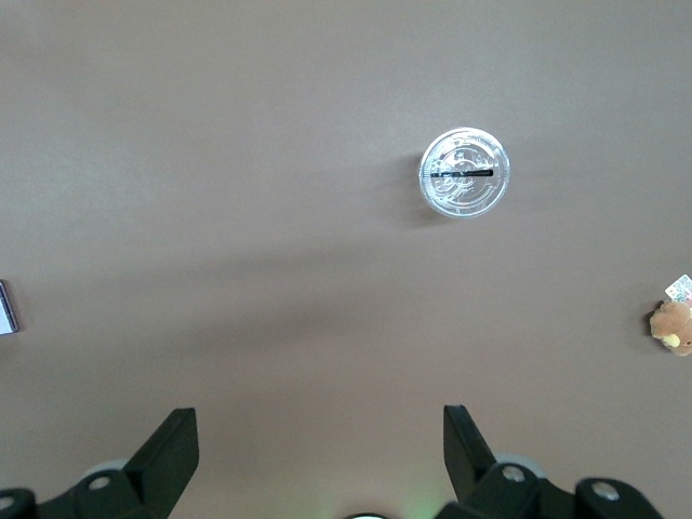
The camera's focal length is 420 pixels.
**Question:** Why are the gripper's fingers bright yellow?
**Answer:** They aren't yellow; the gripper's fingers are black.

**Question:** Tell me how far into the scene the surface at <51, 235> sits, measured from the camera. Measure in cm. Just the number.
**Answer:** 63.2

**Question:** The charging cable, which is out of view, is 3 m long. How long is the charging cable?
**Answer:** 3 m

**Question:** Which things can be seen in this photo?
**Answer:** There is a clear round object with a dark bar across it, a small tan fuzzy item with a white tag, part of a flat pale item with a dark edge, part of a dark-rimmed item at the bottom edge, and a black two-fingered gripper.

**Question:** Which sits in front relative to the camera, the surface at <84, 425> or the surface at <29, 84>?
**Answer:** surface at <29, 84>

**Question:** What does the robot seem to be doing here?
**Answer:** The gripper is open above a surface with a few scattered items, perhaps about to pick one up, but the exact task isn't clear.

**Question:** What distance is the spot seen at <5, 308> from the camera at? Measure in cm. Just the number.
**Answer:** 65.0

